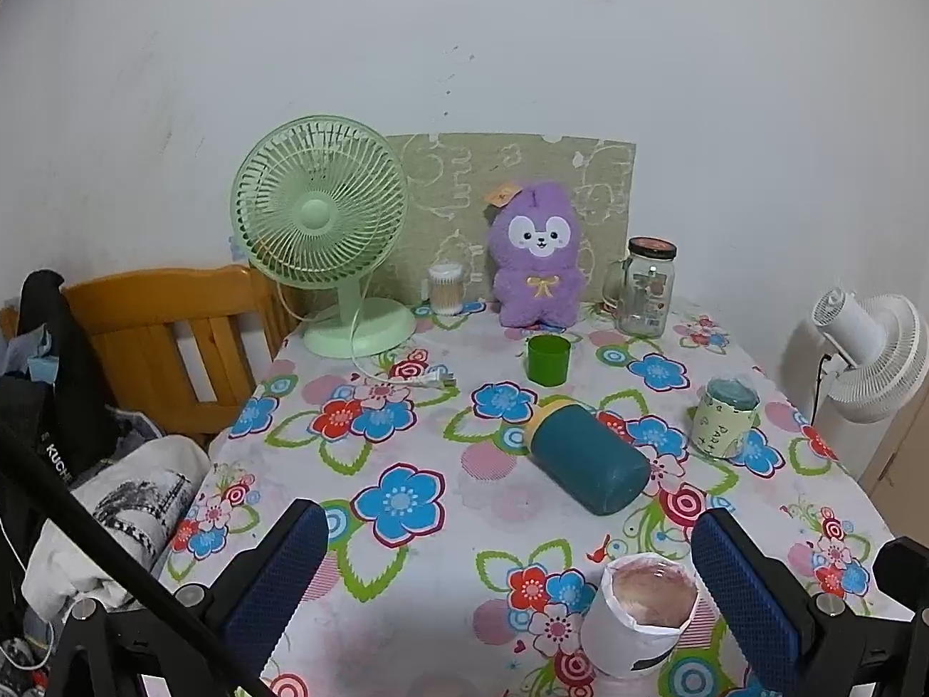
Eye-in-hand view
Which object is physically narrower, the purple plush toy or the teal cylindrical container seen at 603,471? the teal cylindrical container
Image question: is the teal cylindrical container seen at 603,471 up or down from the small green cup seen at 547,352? down
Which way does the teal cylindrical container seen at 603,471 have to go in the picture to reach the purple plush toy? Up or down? up
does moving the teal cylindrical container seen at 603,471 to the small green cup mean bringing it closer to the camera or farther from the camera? farther
